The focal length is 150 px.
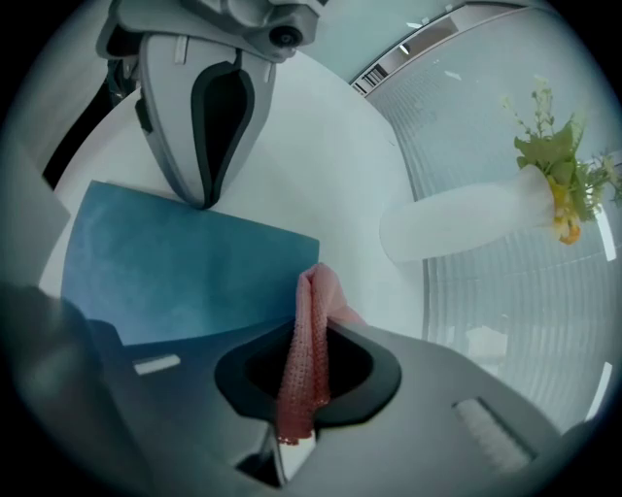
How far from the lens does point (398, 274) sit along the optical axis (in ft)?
0.822

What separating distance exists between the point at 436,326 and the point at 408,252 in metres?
0.233

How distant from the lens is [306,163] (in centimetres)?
17.4

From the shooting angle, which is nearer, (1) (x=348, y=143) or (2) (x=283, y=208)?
(2) (x=283, y=208)

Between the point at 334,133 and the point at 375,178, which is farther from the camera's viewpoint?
the point at 375,178

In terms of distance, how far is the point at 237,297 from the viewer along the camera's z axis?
0.318ft

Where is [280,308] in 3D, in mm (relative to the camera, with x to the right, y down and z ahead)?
(-27, 51, 113)

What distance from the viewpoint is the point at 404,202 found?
0.341 meters

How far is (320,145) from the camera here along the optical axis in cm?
19.8

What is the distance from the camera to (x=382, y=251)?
0.231m

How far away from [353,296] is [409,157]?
0.589 metres

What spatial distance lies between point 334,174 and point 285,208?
10.5 cm

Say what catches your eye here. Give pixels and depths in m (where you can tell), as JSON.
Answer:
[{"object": "pink cloth", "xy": [306, 340], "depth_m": 0.081}, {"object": "vase", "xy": [457, 218]}]

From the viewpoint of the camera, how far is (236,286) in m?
0.099

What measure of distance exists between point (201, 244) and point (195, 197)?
0.108 ft

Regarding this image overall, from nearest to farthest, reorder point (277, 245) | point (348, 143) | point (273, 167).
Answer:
point (277, 245) → point (273, 167) → point (348, 143)

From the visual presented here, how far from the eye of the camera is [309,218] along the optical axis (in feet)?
0.522

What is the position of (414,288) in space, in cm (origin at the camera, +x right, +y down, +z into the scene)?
(22.4, 9.6, 28.4)
